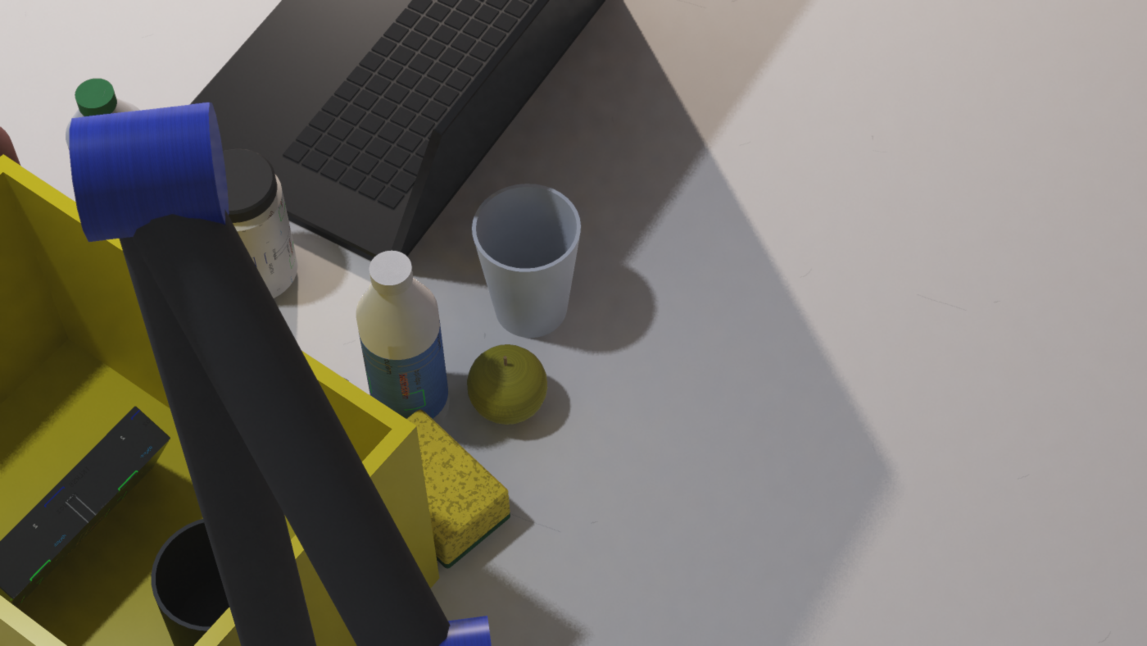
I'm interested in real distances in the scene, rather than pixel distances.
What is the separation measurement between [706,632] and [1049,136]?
1.791 ft

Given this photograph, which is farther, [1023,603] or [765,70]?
[765,70]

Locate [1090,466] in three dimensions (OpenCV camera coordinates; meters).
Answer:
(0.392, 0.108, 1.616)

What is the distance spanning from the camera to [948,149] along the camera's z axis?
178.5 cm

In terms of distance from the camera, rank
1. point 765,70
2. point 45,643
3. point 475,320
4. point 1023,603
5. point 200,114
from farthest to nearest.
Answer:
1. point 765,70
2. point 475,320
3. point 1023,603
4. point 45,643
5. point 200,114

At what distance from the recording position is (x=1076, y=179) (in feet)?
5.793

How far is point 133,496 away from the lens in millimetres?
1611

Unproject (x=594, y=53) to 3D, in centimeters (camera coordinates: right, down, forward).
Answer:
(1.8, -23.4, 184.9)

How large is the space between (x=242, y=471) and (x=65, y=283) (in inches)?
23.62

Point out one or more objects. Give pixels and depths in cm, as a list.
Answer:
- bottle [402,339]: 153.1 cm
- laptop [383,103]: 180.5 cm

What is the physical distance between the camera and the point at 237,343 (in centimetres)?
89.8

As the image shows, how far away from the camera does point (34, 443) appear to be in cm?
163.8

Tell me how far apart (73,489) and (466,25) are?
0.572 metres

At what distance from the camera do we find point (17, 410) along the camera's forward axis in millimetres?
1655

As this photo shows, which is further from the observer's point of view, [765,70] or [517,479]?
[765,70]

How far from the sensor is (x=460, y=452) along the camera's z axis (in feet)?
5.198

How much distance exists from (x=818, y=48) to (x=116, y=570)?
0.745 metres

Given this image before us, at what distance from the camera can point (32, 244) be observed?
5.192 feet
